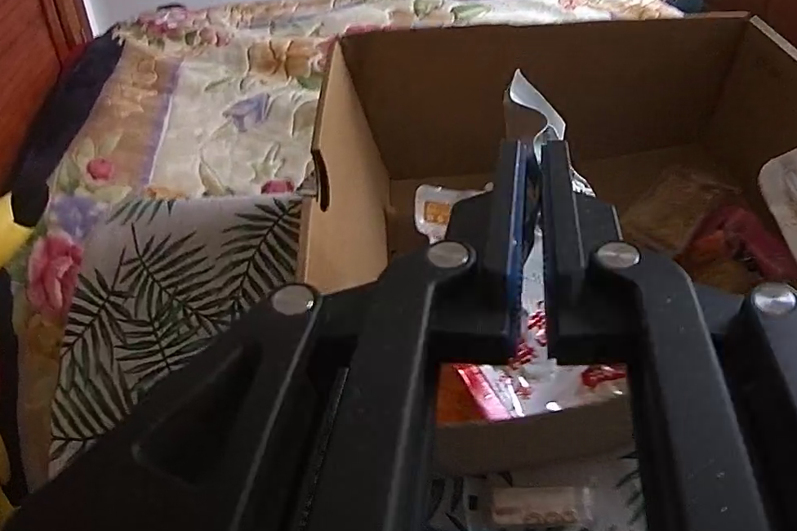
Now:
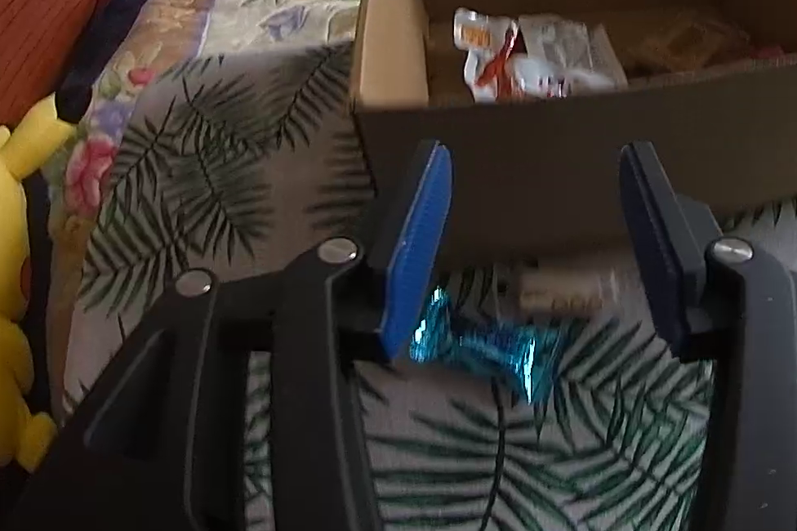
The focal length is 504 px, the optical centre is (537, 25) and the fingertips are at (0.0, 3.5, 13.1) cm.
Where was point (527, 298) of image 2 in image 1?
[500, 515]
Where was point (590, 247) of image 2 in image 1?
[566, 460]
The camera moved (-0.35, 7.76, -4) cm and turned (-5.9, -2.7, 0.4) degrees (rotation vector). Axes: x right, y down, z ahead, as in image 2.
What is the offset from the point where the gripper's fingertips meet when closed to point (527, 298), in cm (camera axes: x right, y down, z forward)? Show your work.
Match in image 1: (500, 515)
Lens distortion: too large to triangulate
Estimated depth ≈ 20.3 cm
Right of the camera ≈ -0.4 cm
Down from the camera ≈ 12.3 cm
Offset = (right, down, depth) - fingertips = (-0.4, 12.3, 20.3) - (0.0, 3.5, 13.1) = (-0.4, 8.8, 7.2) cm
Is that point where the fingertips would close? no
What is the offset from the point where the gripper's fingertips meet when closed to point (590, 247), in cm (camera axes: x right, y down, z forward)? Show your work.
Match in image 1: (566, 460)
Lens distortion: too large to triangulate
Estimated depth ≈ 23.5 cm
Right of the camera ≈ 2.7 cm
Down from the camera ≈ 11.2 cm
Offset = (right, down, depth) - fingertips = (2.7, 11.2, 23.5) - (0.0, 3.5, 13.1) = (2.7, 7.7, 10.4) cm
Is that point where the fingertips would close? no
